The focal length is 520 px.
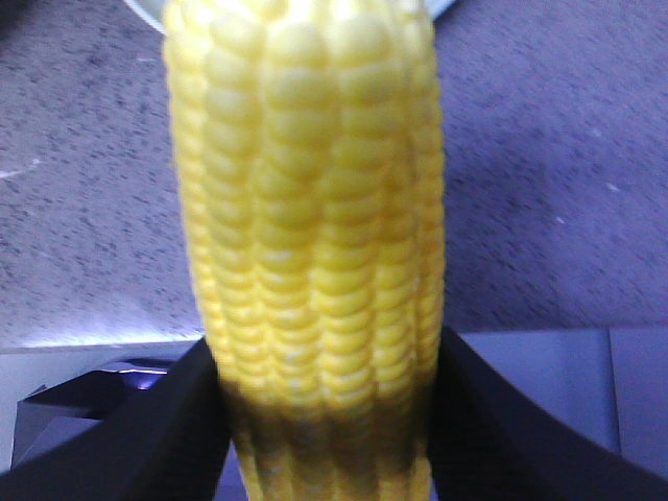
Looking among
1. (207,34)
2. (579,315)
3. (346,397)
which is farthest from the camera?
(579,315)

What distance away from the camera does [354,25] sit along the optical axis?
0.213 ft

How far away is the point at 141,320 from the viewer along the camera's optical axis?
242mm

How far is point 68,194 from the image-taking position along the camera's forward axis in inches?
9.77

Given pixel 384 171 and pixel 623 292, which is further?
pixel 623 292

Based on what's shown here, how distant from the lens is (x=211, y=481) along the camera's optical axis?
98 mm

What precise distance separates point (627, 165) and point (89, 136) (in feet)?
0.85

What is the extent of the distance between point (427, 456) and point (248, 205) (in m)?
0.07

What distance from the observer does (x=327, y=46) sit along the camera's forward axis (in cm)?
6.4

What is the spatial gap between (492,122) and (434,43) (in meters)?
0.05

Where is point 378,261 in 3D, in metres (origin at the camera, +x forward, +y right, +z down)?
(0.079, 0.007, 0.004)

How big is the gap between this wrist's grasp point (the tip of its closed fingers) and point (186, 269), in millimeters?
144

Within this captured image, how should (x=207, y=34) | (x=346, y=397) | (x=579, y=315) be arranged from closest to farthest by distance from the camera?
(x=207, y=34) < (x=346, y=397) < (x=579, y=315)

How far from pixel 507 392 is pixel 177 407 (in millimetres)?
54

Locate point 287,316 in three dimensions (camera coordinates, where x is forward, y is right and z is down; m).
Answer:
(0.081, -0.008, 0.013)

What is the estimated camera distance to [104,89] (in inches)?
9.97

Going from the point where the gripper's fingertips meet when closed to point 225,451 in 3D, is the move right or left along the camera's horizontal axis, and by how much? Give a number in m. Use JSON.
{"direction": "left", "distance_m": 0.023}

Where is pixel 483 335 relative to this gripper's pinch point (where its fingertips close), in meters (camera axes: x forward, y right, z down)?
(0.120, 0.069, 0.017)

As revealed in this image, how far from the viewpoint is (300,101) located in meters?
0.07

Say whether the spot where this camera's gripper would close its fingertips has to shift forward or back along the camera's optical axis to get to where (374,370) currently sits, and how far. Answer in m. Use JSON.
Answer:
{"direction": "back", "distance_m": 0.032}

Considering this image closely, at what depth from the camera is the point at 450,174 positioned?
250mm

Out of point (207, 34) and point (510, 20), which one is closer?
point (207, 34)

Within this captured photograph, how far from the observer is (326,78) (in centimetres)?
6.6

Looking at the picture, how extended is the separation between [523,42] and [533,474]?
0.24 meters

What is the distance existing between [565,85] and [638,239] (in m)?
0.08

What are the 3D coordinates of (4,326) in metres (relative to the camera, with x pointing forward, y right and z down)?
(0.242, -0.155, 0.043)
